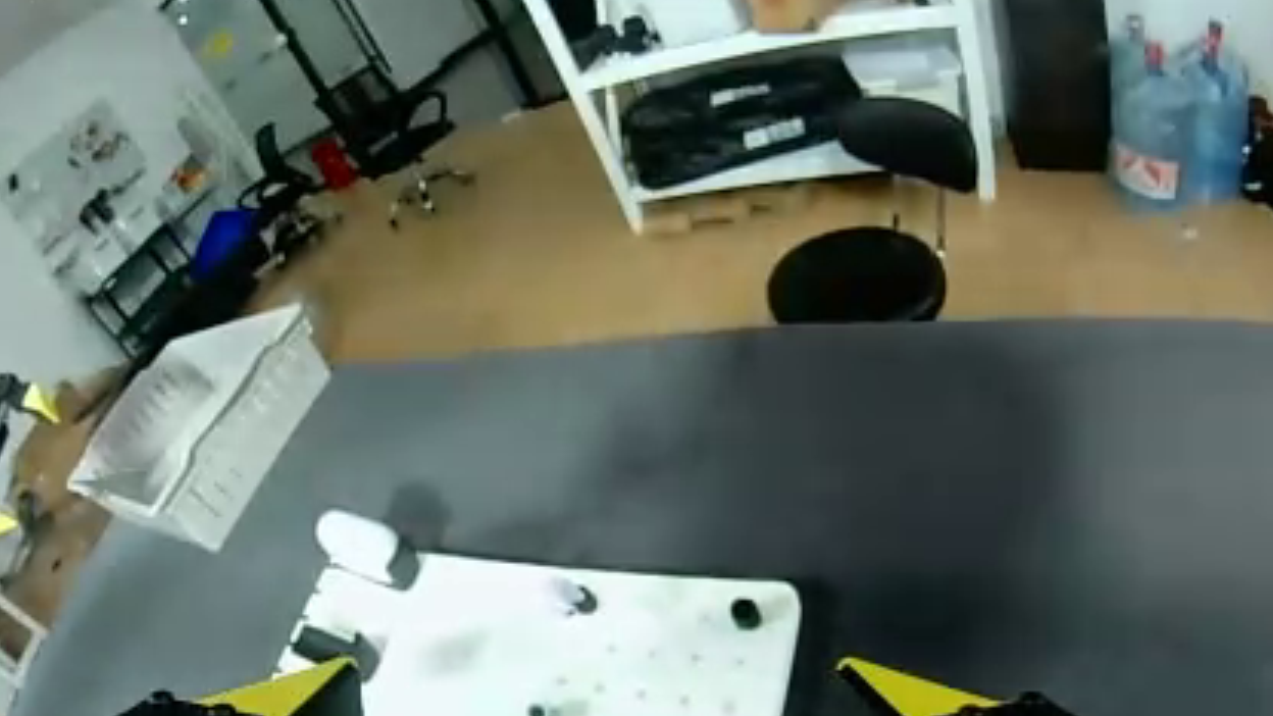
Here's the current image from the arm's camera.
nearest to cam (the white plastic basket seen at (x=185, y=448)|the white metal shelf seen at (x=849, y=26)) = white plastic basket
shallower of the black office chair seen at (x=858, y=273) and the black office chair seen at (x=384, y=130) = black office chair seen at (x=858, y=273)
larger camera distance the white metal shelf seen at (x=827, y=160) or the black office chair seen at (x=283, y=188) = black office chair
